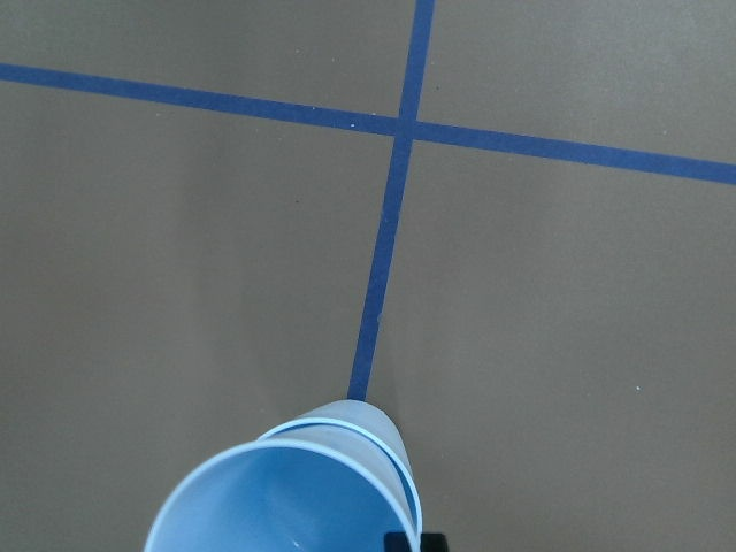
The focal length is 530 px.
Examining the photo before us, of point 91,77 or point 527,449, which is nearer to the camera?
point 527,449

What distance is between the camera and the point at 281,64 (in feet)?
0.96

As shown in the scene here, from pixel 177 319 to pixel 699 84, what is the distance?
0.30 m

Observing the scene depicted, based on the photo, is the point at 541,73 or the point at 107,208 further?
the point at 107,208

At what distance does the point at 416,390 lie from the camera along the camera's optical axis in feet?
0.92

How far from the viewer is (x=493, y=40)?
280mm

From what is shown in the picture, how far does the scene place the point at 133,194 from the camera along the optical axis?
0.30 meters

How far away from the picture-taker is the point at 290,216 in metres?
0.29

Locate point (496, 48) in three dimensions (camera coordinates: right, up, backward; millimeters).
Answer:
(68, 119, -280)

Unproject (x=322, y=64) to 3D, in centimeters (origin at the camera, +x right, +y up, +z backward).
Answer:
(-2.5, 11.5, -29.0)

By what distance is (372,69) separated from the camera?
0.29 metres

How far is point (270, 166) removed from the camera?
0.29m

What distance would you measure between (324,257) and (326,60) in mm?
108

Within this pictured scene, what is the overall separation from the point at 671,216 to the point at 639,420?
10.4 centimetres

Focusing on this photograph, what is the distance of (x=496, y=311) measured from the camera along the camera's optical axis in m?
0.28

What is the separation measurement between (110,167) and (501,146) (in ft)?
0.72

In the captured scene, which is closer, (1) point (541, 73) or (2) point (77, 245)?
(1) point (541, 73)

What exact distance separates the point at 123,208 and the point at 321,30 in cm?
14.9

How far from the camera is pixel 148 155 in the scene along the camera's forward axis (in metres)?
0.30

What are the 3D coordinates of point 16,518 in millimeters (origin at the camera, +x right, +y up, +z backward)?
(-204, -141, -306)

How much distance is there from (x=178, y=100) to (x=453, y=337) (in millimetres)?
202
